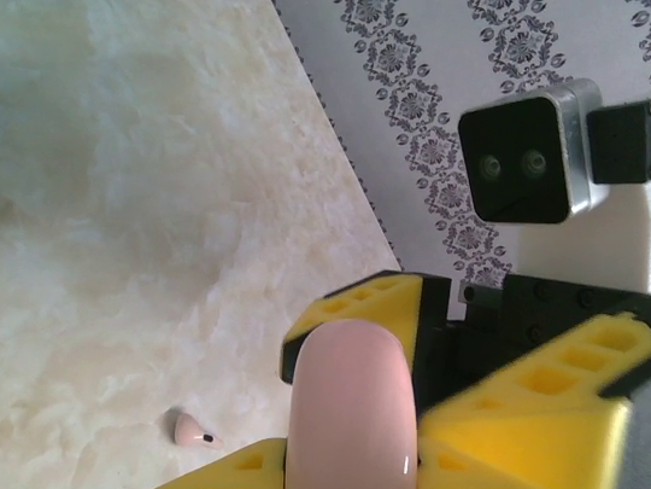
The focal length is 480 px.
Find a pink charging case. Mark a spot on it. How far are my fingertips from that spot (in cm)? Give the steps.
Where the fingertips would meet: pixel (349, 467), depth ≈ 9.4 cm
Pink charging case: pixel (350, 423), depth ≈ 6.9 cm
Ahead = object depth - fingertip depth = 6.9 - 9.4 = -2.5 cm
Right of the fingertips ≈ 0.0 cm
Down from the fingertips ≈ -1.5 cm
Distance = sqrt(ahead^2 + right^2 + down^2) = sqrt((-2.5)^2 + 0.0^2 + (-1.5)^2) = 2.9 cm
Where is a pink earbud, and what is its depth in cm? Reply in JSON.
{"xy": [193, 431], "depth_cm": 23.5}
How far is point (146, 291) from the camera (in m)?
0.249
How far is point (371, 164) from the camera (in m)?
0.615
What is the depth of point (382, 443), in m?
0.068
